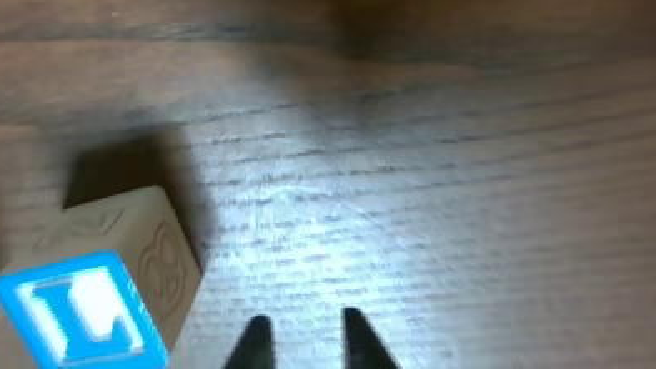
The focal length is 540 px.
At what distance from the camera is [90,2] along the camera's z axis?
0.113 meters

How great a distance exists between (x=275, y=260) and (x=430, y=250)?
0.039 m

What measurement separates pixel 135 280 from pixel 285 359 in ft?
0.197

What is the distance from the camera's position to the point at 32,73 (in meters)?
0.120

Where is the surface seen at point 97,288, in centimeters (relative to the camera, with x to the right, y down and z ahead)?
(-4.7, 2.1, 10.8)

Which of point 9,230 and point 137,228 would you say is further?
point 9,230

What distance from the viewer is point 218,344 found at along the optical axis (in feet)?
0.498

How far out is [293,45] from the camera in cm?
11.6

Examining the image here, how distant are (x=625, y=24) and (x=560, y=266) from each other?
5.9 cm

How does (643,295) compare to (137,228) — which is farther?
(643,295)

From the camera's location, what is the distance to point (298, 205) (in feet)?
0.433

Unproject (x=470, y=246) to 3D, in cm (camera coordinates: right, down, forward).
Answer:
(3.4, 1.5, 13.6)

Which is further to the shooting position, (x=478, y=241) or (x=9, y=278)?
(x=478, y=241)

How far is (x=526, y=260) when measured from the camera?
5.38 inches

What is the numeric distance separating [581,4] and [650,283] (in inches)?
2.85

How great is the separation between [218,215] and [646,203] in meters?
0.101

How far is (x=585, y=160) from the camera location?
0.125m

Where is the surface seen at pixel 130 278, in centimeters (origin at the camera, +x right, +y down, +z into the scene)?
(-4.0, 1.9, 10.7)

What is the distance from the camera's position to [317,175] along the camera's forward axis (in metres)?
0.129

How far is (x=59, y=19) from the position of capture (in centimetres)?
11.5

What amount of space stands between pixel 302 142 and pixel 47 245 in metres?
0.061
